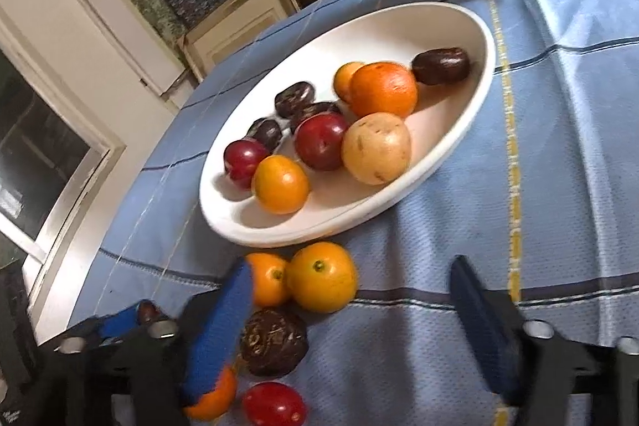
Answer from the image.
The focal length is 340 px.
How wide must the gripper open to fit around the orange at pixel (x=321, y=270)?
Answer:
approx. 3.4 cm
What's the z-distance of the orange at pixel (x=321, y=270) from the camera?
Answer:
approx. 15.7 cm
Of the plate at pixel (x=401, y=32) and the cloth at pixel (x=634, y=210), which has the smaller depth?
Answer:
the cloth
